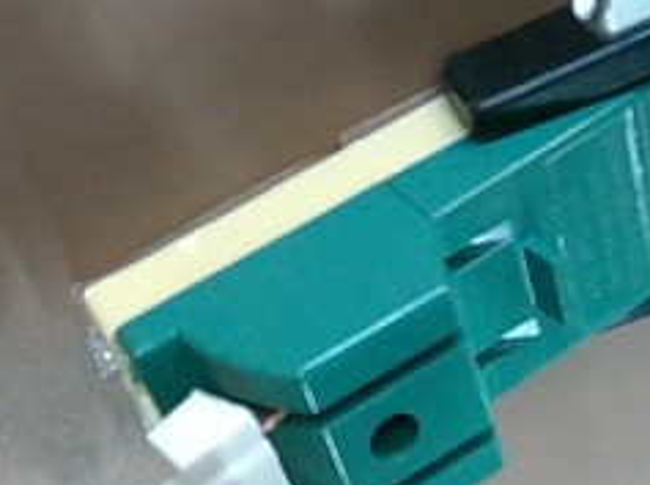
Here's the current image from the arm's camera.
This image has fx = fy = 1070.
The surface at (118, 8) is 0 millimetres above the table.
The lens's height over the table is 161 millimetres.
